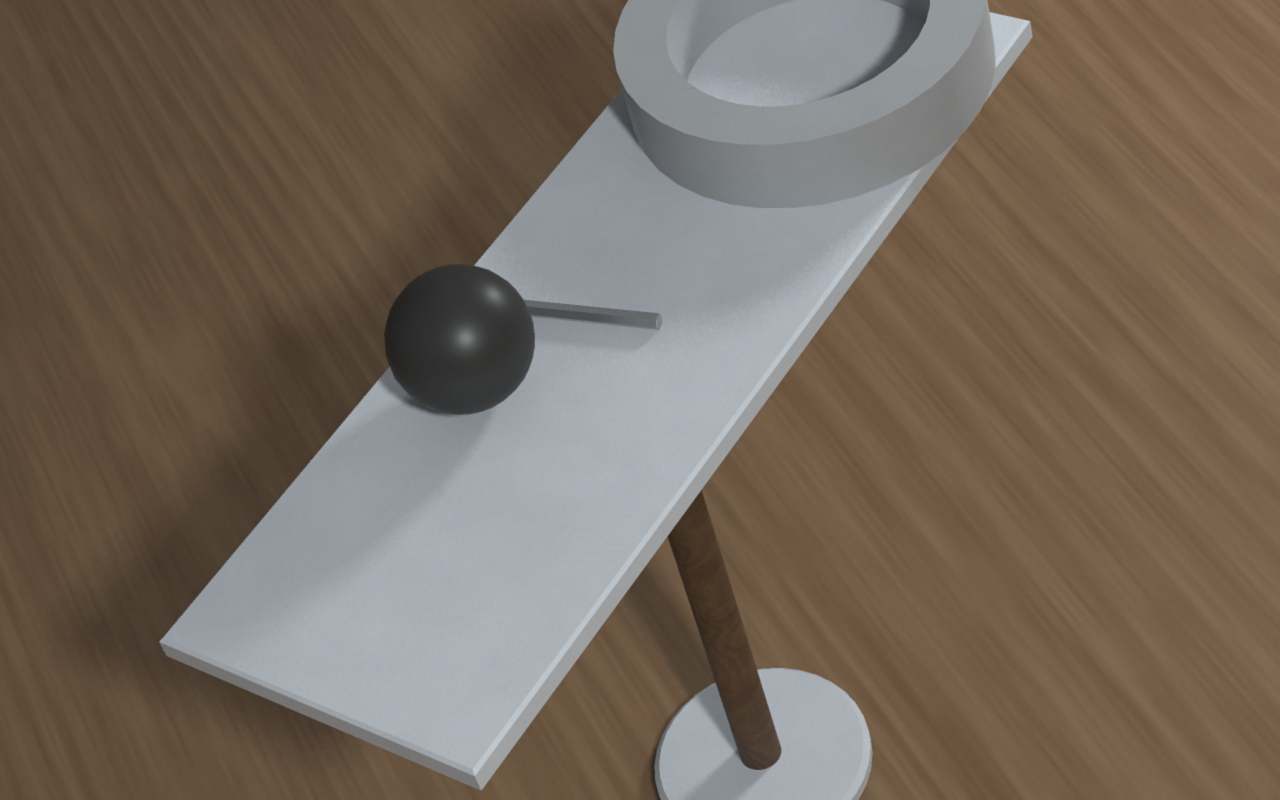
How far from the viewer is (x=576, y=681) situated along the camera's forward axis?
0.950 meters

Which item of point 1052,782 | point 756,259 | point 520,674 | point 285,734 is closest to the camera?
point 520,674

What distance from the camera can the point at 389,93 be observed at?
3.910 ft

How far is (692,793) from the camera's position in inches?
35.33

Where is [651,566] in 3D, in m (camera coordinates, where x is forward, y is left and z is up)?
(0.978, -0.004, -0.059)

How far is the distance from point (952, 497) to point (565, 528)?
11.54 inches

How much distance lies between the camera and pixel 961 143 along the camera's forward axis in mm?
1091

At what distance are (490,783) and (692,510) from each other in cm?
16.8

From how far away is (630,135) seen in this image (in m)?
0.804

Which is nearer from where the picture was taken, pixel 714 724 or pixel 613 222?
pixel 613 222

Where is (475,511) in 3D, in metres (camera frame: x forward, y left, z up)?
(0.716, 0.043, -0.029)

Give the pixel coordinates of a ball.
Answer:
(459,339)

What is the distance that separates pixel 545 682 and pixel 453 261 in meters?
0.455

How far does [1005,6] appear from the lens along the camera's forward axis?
3.747ft

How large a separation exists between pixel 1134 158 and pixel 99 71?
474 millimetres

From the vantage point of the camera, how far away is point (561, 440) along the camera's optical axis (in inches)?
28.61

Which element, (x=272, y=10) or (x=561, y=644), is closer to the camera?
(x=561, y=644)

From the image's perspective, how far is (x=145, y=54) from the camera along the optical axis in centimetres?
125.0
